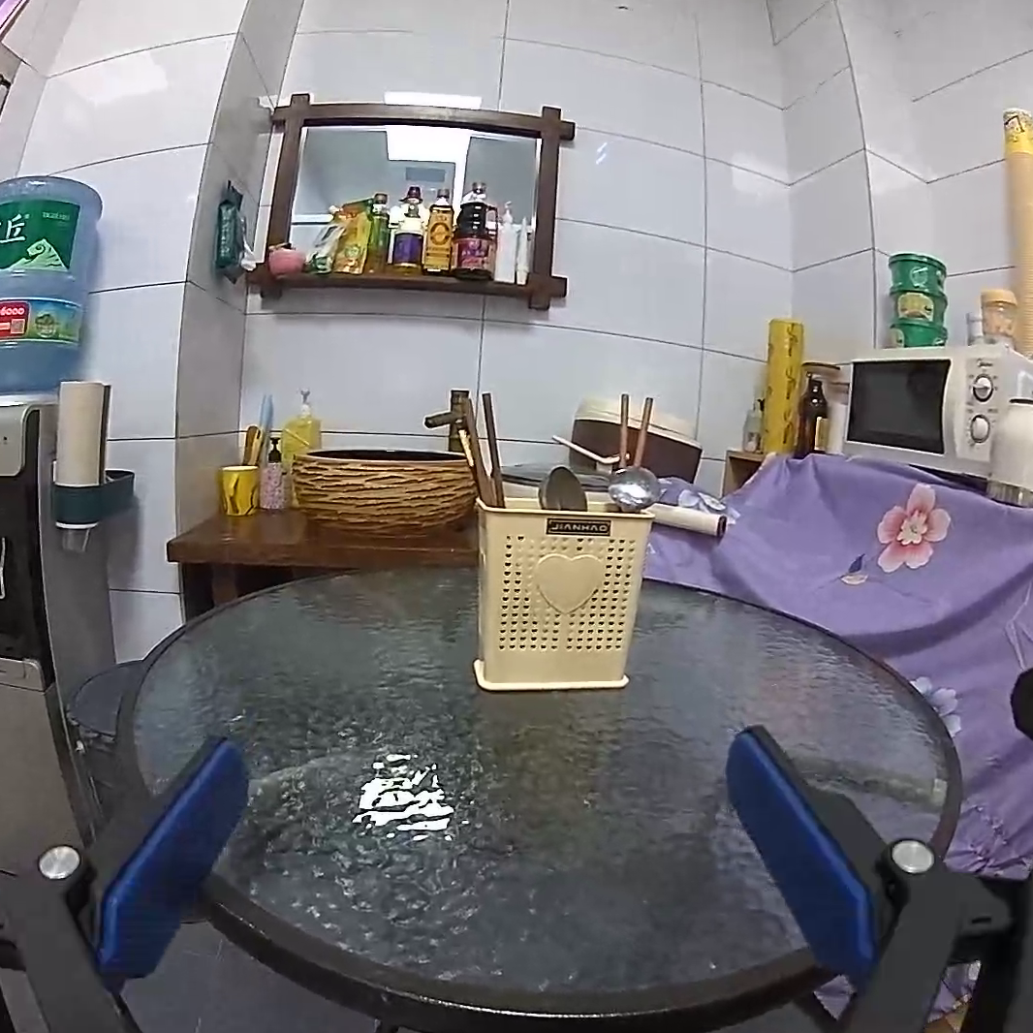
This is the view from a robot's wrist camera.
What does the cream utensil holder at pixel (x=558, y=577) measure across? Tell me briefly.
About 13.7 cm.
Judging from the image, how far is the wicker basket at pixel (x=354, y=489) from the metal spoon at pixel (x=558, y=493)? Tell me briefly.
Estimated: 59.6 cm.
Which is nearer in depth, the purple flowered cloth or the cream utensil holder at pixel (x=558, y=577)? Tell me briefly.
Looks like the cream utensil holder.
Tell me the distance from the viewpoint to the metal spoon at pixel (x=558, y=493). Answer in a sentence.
Its depth is about 52.6 cm.
